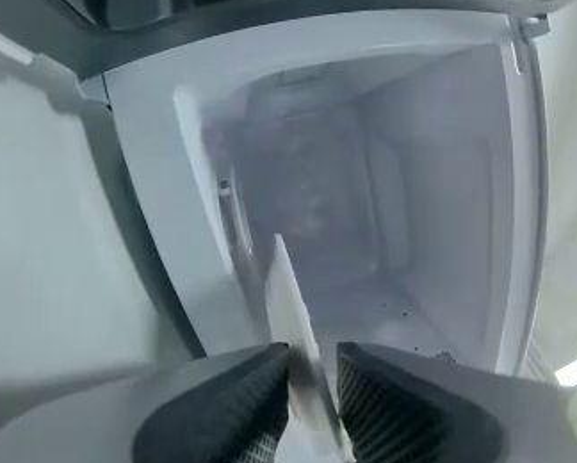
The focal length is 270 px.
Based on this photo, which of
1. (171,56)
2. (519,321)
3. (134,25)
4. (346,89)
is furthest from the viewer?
(346,89)

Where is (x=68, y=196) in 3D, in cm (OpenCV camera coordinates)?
(-8.9, -1.3, 9.2)

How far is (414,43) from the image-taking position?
0.11 metres

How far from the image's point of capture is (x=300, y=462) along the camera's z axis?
0.18m

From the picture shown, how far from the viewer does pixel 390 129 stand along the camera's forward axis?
0.28 meters

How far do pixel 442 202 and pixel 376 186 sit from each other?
152 mm

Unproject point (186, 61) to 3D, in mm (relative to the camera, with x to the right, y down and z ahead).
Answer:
(-44, -70, 97)

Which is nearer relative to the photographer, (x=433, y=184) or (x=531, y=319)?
(x=531, y=319)

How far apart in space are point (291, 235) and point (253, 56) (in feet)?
1.02

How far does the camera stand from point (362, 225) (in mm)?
402

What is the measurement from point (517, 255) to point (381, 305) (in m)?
0.22

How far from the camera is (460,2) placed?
83 mm

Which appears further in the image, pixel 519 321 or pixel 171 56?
pixel 519 321

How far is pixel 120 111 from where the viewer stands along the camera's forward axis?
0.333 feet

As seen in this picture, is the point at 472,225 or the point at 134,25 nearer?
the point at 134,25

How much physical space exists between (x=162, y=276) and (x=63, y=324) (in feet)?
0.23

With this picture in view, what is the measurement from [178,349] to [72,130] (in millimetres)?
130

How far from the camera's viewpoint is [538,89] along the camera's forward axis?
11.3 centimetres

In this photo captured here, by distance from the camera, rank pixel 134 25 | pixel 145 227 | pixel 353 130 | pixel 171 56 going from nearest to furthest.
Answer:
pixel 134 25, pixel 171 56, pixel 145 227, pixel 353 130

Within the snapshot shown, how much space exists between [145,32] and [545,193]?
0.23 m

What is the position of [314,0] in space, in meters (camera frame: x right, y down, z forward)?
(0.008, -0.083, 0.078)

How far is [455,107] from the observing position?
16.3 cm

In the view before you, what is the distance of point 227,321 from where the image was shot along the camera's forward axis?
141 millimetres
